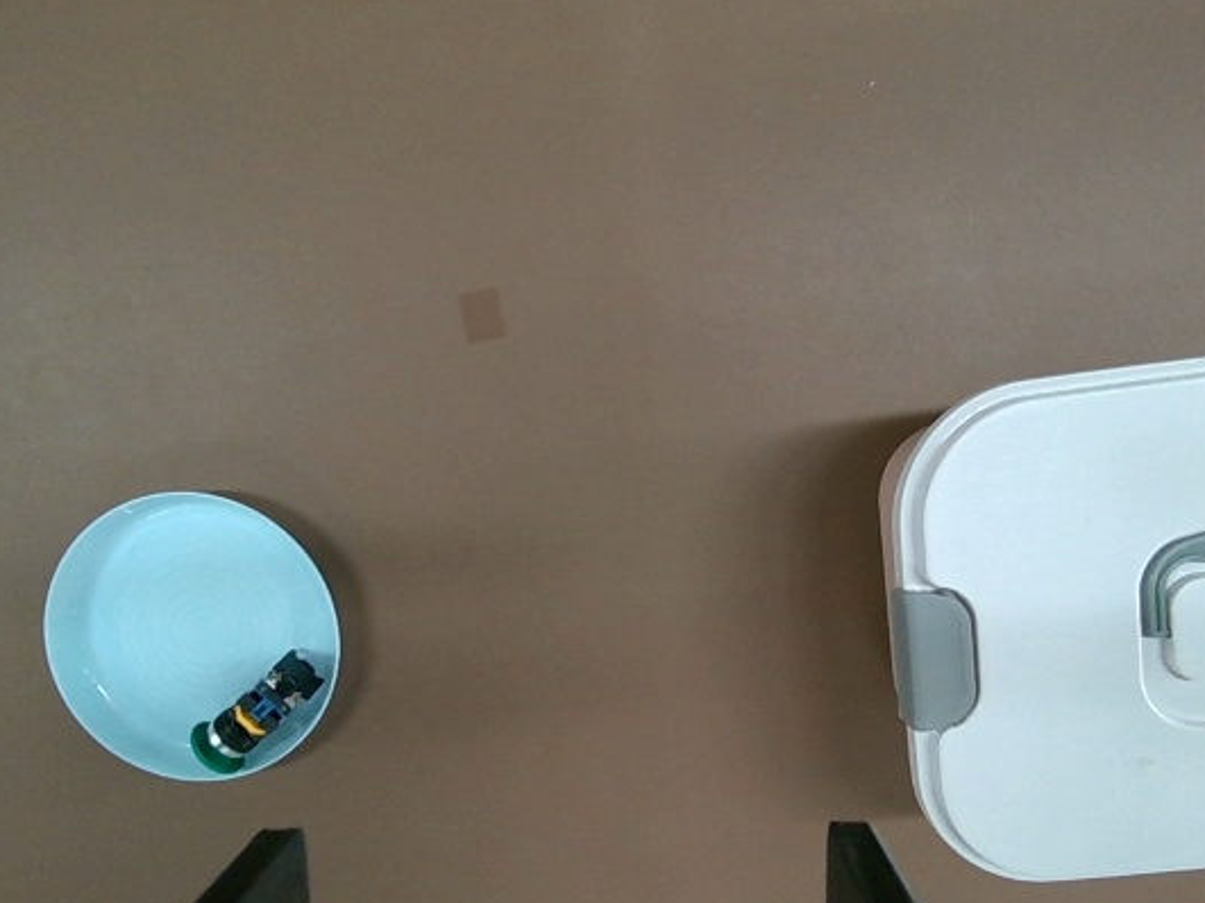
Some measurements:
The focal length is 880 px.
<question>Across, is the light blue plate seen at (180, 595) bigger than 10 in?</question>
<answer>no</answer>
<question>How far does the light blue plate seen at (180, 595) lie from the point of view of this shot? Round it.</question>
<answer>0.56 m</answer>
